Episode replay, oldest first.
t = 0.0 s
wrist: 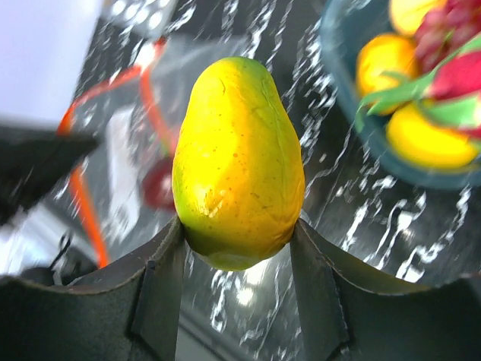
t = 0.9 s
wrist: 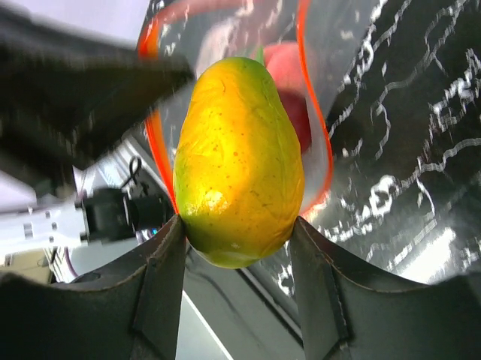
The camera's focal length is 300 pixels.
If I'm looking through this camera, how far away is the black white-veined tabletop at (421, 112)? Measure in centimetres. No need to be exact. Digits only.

29

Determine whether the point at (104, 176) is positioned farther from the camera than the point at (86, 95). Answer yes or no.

Yes.

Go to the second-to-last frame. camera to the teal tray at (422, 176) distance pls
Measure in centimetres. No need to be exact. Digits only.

29

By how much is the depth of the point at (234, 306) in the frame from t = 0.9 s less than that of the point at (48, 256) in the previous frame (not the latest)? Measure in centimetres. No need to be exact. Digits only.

20

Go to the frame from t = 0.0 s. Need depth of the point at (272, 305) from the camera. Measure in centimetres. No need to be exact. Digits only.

40

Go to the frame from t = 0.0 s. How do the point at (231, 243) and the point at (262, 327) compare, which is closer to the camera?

point at (231, 243)

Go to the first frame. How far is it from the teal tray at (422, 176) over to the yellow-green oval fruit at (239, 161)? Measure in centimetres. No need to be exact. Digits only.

24

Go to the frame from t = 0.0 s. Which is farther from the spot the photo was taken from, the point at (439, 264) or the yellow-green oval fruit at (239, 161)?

point at (439, 264)

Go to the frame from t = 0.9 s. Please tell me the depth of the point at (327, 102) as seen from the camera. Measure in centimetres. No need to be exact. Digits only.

35

